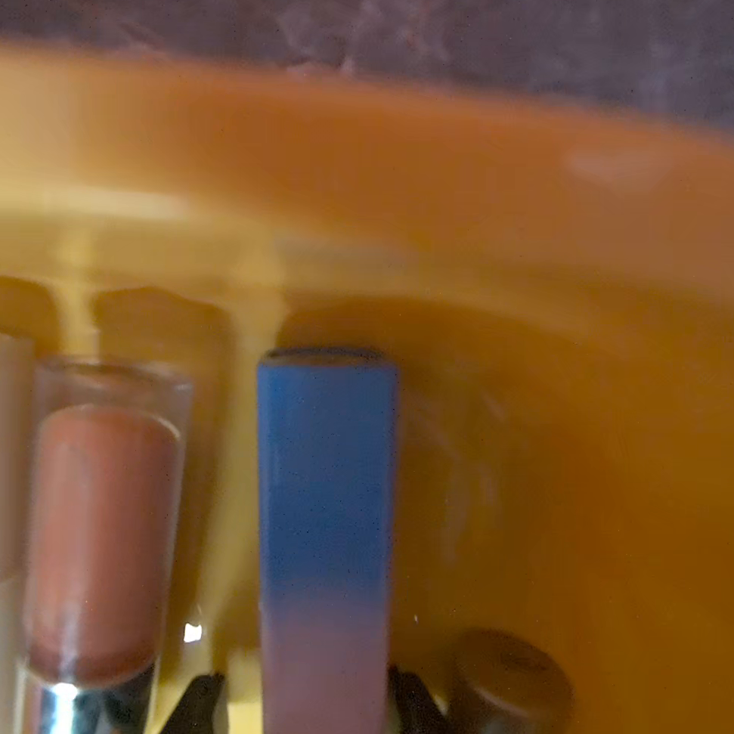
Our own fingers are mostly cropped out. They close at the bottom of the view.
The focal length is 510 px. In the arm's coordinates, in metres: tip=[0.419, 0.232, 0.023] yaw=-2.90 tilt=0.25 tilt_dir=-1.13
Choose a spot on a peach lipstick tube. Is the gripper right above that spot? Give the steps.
Peach lipstick tube: at (110, 410)
Where the gripper would land: (302, 707)
Error right in the picture ~ -0.027 m
Error up in the picture ~ 0.056 m
Picture right, in the arm's axes = (cos(yaw), sin(yaw)) = (cos(-2.90), sin(-2.90)) = (-0.971, -0.239)
Picture up, in the arm's axes = (-sin(yaw), cos(yaw)) = (0.239, -0.971)
Move = error right * picture right + error up * picture up = -0.027 * (-0.971, -0.239) + 0.056 * (0.239, -0.971) = (0.040, -0.048) m
Goal = tip + move = (0.419, 0.232) + (0.040, -0.048) = (0.459, 0.184) m
Distance to move = sqrt(0.040**2 + (-0.048)**2) = 0.062 m
Lined up (within 0.02 m)? 0.062 >= 0.02, so no
